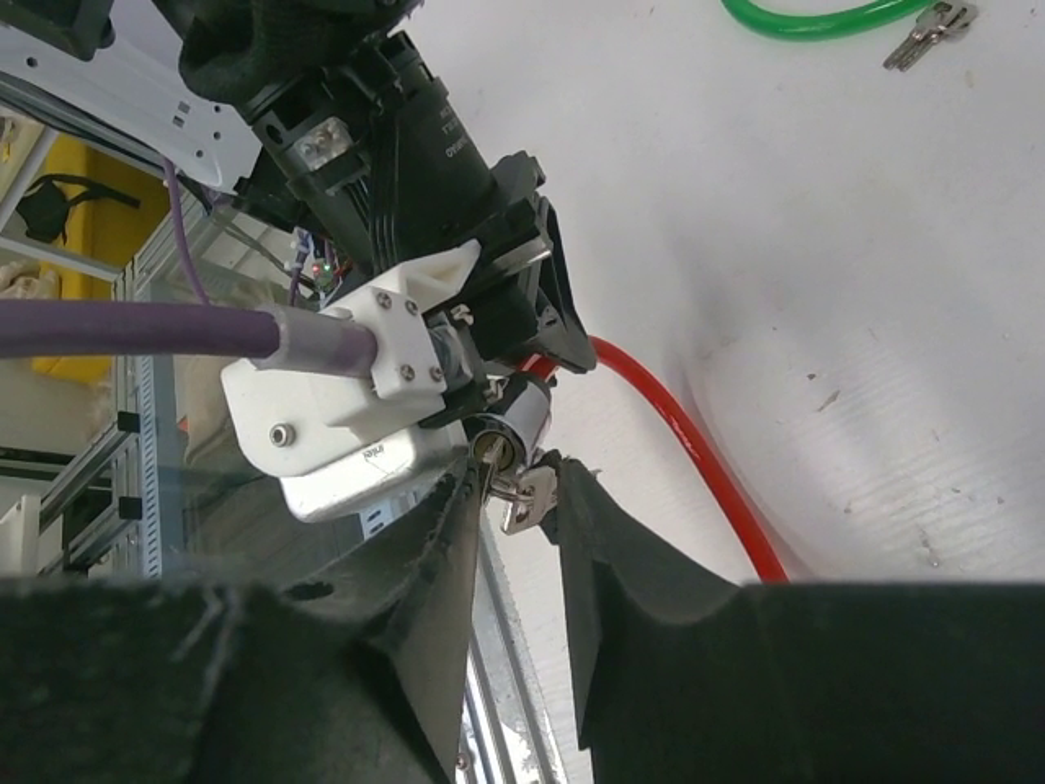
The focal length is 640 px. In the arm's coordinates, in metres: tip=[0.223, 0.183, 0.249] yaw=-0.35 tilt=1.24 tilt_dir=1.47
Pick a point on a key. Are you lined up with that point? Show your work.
Key: at (523, 487)
Spot straight below the gripper: (518, 471)
Gap right in the picture ~ -0.007 m
Gap up in the picture ~ -0.002 m
Picture right, in the arm's axes = (cos(yaw), sin(yaw)) = (cos(-0.35), sin(-0.35)) = (0.939, -0.343)
Picture up, in the arm's axes = (-sin(yaw), cos(yaw)) = (0.343, 0.939)
Move = gap right * picture right + gap up * picture up = -0.007 * (0.939, -0.343) + (-0.002) * (0.343, 0.939) = (-0.007, 0.001) m
Target = tip + move = (0.223, 0.183) + (-0.007, 0.001) = (0.216, 0.184) m
Distance to move = sqrt((-0.007)**2 + 0.001**2) = 0.007 m
Lined up (within 0.02 m)? 0.007 < 0.02, so yes
